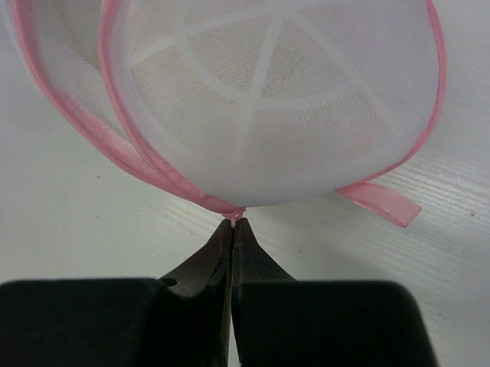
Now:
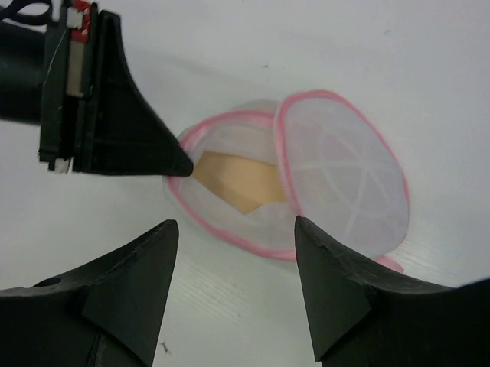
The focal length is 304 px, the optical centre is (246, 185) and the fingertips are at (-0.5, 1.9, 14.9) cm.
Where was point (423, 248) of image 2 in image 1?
[479, 160]
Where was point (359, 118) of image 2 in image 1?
out of view
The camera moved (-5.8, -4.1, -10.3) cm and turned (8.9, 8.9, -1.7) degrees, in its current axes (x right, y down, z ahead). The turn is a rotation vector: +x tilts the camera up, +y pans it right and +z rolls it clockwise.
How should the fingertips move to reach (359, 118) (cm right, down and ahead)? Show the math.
Match in image 1: out of view, so can't triangulate
Depth by eye ≈ 32.7 cm
Right of the camera = (x − centre x) × depth / focal length = (359 − 246) × 32.7 / 304 = 12.2 cm
Down from the camera = (y − centre y) × depth / focal length = (118 − 185) × 32.7 / 304 = -7.2 cm
From the fingertips = (right, down, depth) − fingertips = (12.2, -7.2, 32.7) − (-0.5, 1.9, 14.9) = (12.7, -9.1, 17.8) cm
If I closed now, would that point be between the fingertips? no
